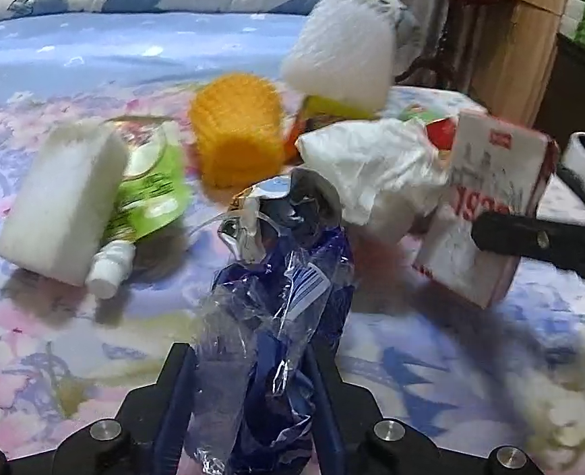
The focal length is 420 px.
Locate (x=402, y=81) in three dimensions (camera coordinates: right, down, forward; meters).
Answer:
(0.652, -0.904, 2.249)

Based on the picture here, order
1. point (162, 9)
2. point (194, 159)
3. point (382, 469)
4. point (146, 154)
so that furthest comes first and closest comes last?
point (162, 9) → point (194, 159) → point (146, 154) → point (382, 469)

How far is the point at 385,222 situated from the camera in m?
0.179

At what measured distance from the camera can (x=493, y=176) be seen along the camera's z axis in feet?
0.547

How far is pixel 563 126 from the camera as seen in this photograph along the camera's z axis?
1.295 meters

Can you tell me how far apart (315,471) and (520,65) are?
2.042 meters

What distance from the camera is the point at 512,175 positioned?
0.160 m

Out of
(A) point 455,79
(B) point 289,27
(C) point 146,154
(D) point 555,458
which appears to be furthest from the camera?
(A) point 455,79

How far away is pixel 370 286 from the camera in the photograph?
220 millimetres

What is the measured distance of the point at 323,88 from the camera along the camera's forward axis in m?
0.237

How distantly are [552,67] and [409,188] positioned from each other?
1702 mm

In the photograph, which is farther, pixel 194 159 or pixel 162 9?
pixel 162 9

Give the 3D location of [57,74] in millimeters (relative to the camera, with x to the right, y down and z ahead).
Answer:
(-361, -262, 542)

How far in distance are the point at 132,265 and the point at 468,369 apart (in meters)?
0.180

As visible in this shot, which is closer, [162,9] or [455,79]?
[162,9]

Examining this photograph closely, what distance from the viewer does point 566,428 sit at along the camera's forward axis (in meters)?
0.161

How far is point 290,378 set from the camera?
102mm

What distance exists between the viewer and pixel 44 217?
171 millimetres

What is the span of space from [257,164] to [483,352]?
0.577 ft

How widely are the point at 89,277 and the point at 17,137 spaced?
219 millimetres

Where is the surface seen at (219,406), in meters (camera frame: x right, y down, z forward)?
(-0.019, 0.045, 0.104)

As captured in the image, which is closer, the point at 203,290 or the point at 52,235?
the point at 52,235

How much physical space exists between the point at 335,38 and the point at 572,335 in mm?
224
